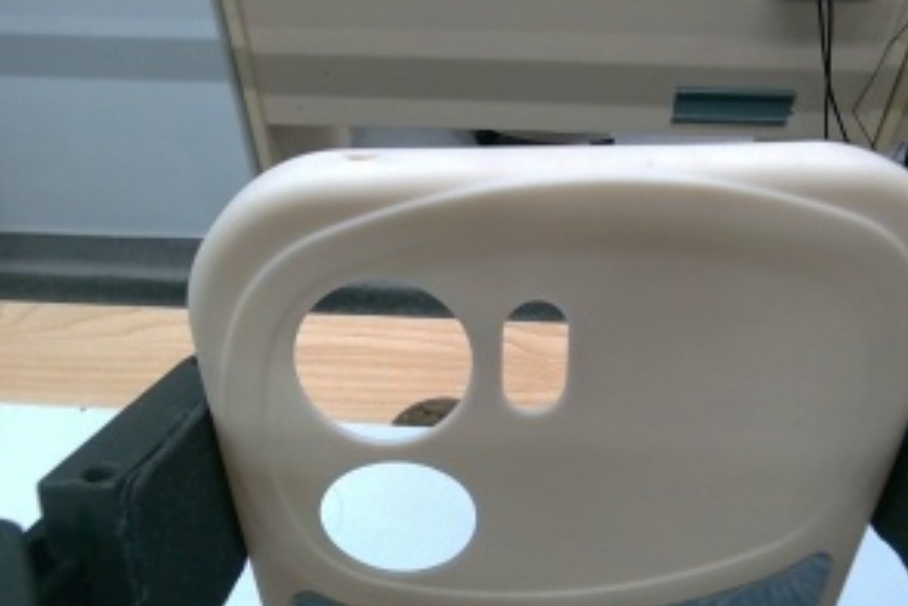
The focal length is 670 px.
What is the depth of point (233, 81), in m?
1.243
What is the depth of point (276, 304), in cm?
6.5
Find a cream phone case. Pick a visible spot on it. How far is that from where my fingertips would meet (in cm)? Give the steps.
Where the fingertips would meet: pixel (554, 365), depth ≈ 11.2 cm
Cream phone case: pixel (575, 422), depth ≈ 7.3 cm
Ahead = object depth − fingertip depth = 7.3 − 11.2 = -3.9 cm
Right of the fingertips ≈ -0.1 cm
Down from the fingertips ≈ 0.4 cm
Total distance = √(ahead² + right² + down²) = √((-3.9)² + (-0.1)² + 0.4²) = 3.9 cm
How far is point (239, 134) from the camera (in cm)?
130.7
